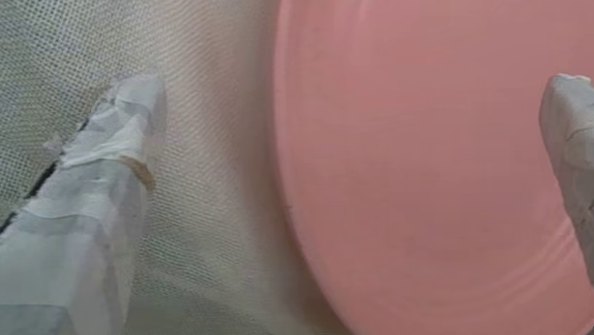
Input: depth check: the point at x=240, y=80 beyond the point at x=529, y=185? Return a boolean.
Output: false
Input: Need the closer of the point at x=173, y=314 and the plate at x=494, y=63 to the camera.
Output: the point at x=173, y=314
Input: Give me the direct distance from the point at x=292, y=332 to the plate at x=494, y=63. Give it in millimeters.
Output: 108mm
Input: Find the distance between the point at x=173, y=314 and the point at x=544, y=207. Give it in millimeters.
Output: 139mm
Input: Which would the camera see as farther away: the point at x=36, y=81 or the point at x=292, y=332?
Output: the point at x=292, y=332
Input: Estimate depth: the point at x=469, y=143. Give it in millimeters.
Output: 206mm
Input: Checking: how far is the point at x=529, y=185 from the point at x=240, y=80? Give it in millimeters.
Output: 122mm
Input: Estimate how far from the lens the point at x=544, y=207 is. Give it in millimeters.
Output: 226mm
